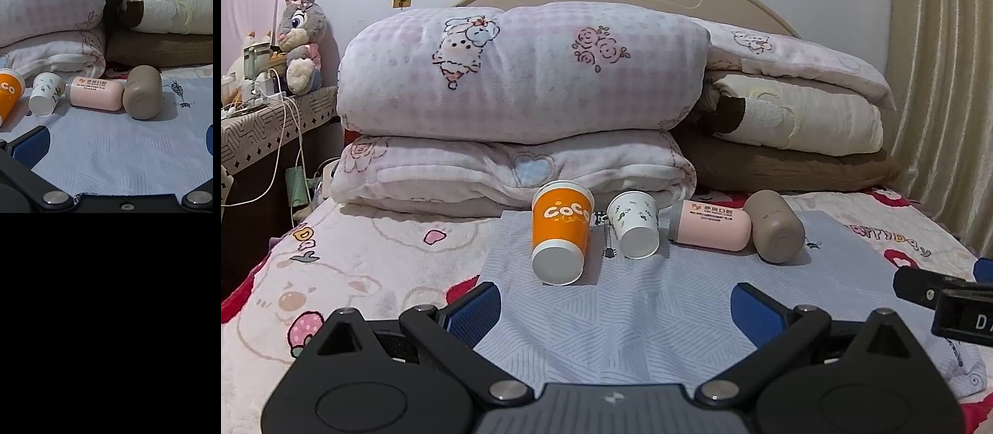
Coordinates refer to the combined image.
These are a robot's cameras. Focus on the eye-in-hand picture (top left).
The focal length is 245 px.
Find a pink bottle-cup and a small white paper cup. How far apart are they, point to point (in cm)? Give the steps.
Pink bottle-cup: pixel (96, 92), depth ~ 46.2 cm
Small white paper cup: pixel (46, 93), depth ~ 45.3 cm
Offset in the image plane ~ 9.8 cm
Depth offset = 46.2 - 45.3 = 0.9 cm
Total distance = sqrt(offset in the image plane**2 + depth offset**2) = sqrt(9.8**2 + 0.9**2) = 9.8 cm
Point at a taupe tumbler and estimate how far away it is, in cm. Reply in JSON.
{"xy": [143, 96], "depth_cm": 42.9}
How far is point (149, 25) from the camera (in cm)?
67.3
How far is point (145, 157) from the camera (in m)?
0.361
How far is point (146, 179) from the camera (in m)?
0.320
